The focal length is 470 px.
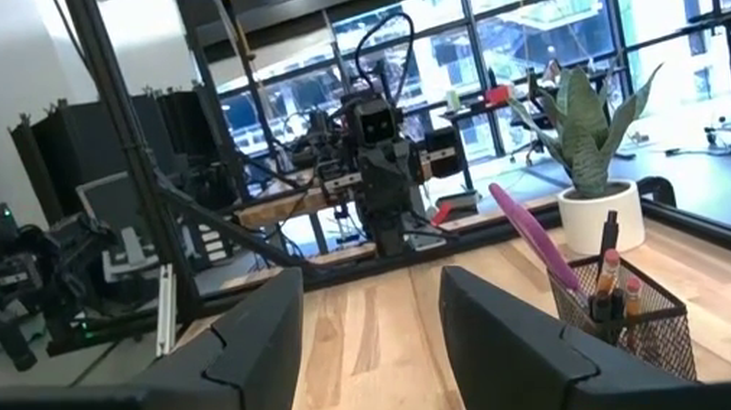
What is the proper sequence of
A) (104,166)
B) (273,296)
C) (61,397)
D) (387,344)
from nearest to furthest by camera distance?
(61,397) → (273,296) → (387,344) → (104,166)

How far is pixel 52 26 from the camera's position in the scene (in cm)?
327.7

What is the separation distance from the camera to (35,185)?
10.150 feet

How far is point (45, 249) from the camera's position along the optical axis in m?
0.71

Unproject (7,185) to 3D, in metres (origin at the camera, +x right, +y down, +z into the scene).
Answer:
(-2.679, -0.147, 3.331)

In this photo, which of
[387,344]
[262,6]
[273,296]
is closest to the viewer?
[273,296]

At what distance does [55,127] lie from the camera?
2.99m

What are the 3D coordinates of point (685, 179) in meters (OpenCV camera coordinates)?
(2.013, -0.158, 3.084)

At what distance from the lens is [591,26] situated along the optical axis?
3867mm

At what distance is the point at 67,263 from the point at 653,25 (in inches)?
166.87

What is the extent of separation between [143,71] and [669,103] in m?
4.01

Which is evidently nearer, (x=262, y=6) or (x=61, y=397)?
(x=61, y=397)

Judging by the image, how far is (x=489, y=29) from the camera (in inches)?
153.65

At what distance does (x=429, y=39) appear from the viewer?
12.871ft

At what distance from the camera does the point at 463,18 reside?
153.07 inches

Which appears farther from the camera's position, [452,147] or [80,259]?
[80,259]

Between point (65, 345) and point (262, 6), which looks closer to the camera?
point (65, 345)

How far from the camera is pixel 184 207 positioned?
0.74 meters

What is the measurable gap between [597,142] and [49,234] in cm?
80.4

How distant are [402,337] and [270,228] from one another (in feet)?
3.78

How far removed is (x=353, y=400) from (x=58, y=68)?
381.6cm

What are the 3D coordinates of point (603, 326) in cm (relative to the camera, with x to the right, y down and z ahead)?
(14.4, 7.5, 29.4)

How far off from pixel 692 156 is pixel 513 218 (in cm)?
381.0
